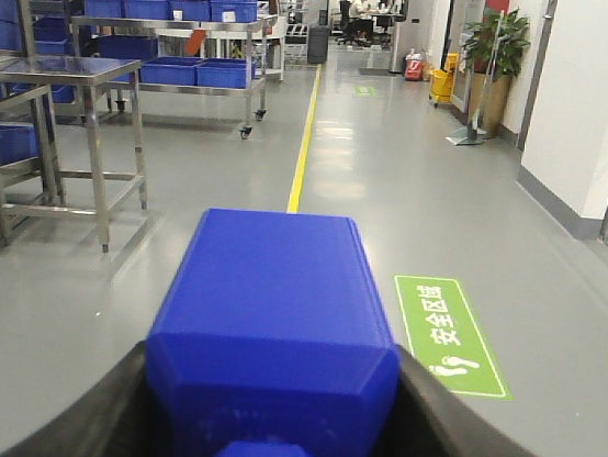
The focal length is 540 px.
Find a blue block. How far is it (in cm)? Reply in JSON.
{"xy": [270, 345], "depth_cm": 9.3}
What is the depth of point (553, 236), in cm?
278.6
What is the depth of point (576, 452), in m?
1.463
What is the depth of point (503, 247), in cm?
264.2
